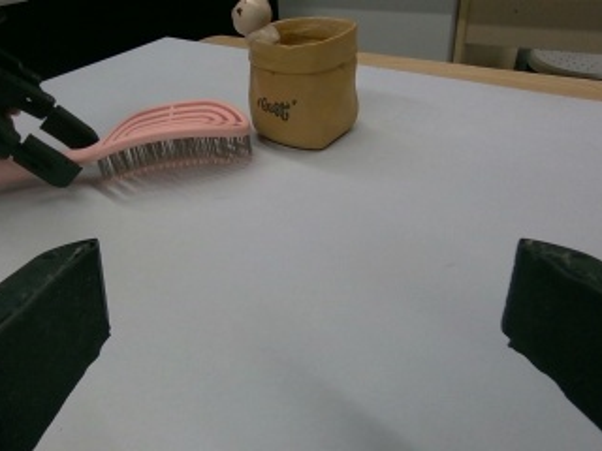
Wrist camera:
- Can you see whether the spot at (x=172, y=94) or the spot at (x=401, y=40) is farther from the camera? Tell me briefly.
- The spot at (x=401, y=40).
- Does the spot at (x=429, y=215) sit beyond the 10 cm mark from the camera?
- yep
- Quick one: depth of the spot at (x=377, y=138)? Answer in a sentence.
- That's 31.2 cm.
